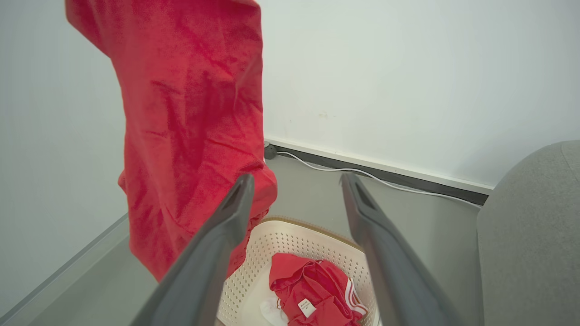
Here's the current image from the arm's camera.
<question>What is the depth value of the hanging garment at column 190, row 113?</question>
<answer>approximately 13.6 cm</answer>
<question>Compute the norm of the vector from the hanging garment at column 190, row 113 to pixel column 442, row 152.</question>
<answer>approximately 62.6 cm</answer>
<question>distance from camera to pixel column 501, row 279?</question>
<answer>approximately 30.7 cm</answer>
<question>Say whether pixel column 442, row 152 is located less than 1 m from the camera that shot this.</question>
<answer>yep</answer>
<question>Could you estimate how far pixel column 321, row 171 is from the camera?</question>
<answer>approximately 74.9 cm</answer>
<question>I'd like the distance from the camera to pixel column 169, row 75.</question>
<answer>approximately 12.5 cm</answer>
